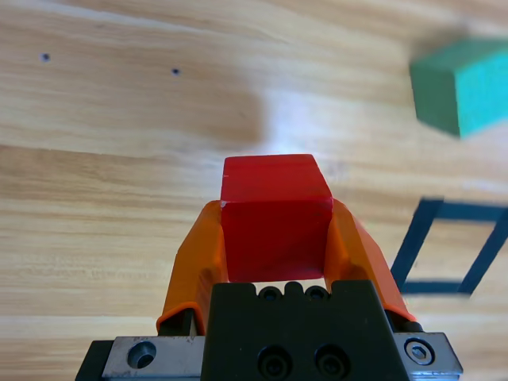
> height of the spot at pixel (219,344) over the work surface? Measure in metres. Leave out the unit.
0.148
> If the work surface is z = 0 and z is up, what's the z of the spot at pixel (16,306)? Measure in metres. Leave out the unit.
0.000
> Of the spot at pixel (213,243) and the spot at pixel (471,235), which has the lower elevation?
spot at pixel (471,235)
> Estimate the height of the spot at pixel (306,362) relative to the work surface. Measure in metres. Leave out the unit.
0.154
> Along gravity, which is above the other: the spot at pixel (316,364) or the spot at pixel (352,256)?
spot at pixel (316,364)
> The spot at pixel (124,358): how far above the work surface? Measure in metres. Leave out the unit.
0.141
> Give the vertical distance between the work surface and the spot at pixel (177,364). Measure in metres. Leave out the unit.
0.145
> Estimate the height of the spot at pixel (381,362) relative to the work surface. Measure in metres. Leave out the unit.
0.157
